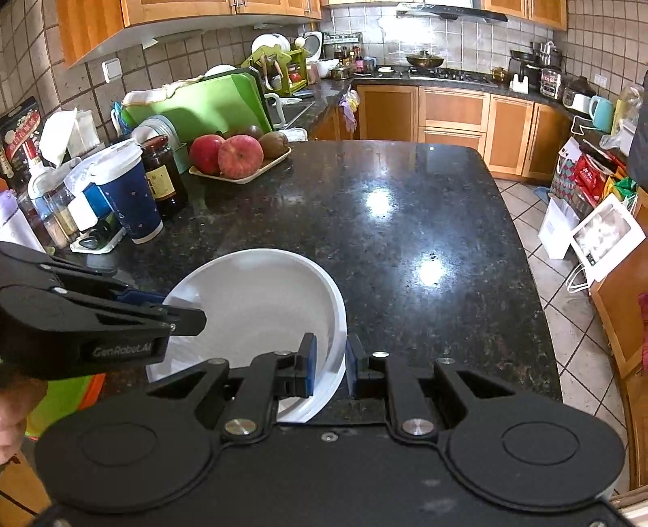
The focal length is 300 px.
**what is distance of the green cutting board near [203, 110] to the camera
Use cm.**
The green cutting board near [203, 110] sits about 60 centimeters away.

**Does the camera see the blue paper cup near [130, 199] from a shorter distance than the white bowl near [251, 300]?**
No

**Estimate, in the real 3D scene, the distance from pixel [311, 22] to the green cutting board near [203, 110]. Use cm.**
Around 235 centimeters, point to point.

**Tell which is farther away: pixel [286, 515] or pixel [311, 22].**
Pixel [311, 22] is deeper.

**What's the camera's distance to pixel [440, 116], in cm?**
Roughly 219 centimeters.

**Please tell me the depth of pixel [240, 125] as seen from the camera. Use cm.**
65 centimeters, roughly.

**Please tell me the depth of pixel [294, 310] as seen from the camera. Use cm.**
The depth is 19 centimeters.

